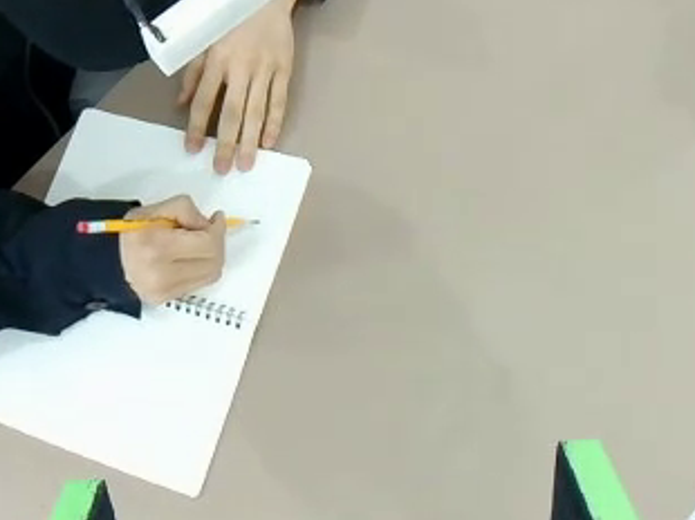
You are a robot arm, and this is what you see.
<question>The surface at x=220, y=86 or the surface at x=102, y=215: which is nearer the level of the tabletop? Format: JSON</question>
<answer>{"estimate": "surface at x=220, y=86"}</answer>
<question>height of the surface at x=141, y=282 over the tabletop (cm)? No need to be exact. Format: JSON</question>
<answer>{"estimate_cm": 5}</answer>
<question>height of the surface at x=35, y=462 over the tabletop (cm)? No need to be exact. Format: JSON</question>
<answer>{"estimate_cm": 0}</answer>
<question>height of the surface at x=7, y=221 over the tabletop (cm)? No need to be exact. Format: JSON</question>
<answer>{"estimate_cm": 6}</answer>
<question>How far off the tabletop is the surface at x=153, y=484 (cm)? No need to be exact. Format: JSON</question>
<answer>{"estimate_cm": 0}</answer>
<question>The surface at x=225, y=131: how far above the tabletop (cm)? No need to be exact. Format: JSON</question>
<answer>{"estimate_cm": 2}</answer>
